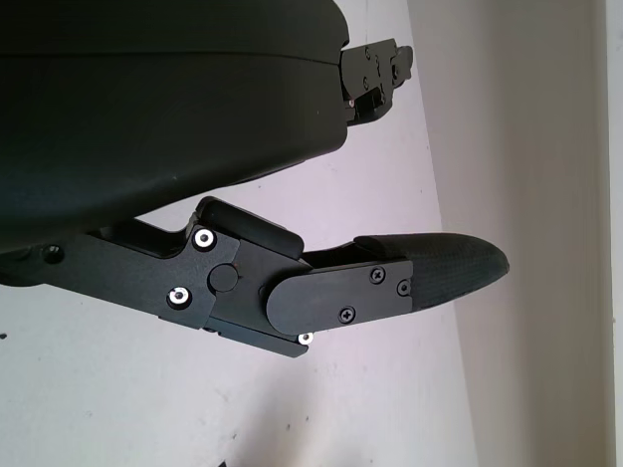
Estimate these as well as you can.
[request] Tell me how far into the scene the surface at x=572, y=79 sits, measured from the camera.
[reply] About 43.0 cm.
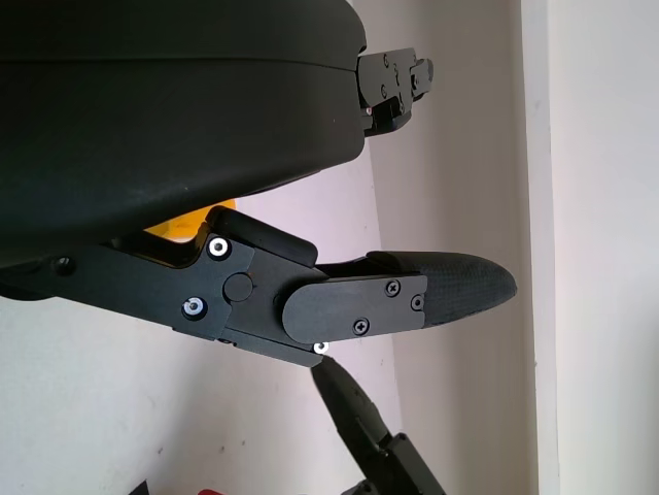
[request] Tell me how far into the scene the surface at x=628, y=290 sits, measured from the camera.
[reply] About 50.7 cm.
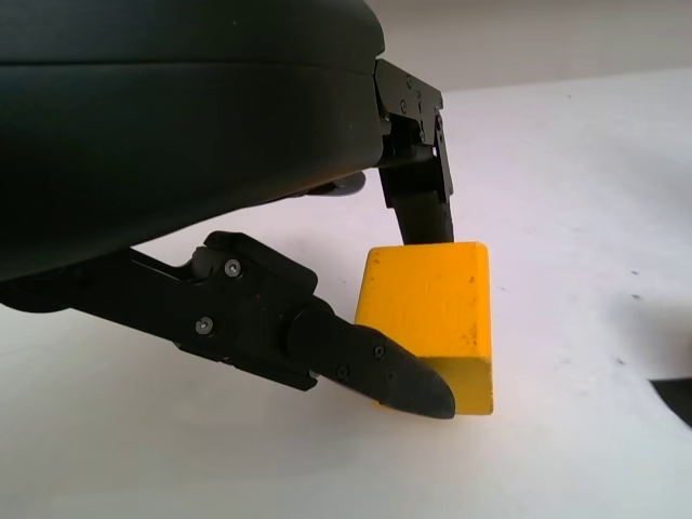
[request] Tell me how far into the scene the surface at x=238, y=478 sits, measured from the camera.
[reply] About 19.1 cm.
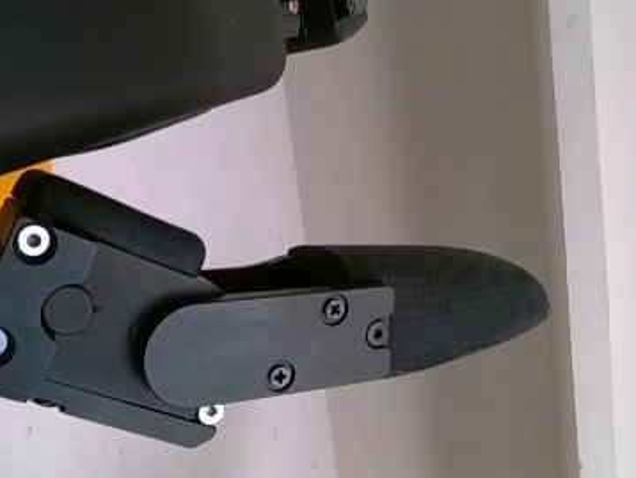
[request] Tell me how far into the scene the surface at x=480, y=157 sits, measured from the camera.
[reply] About 55.4 cm.
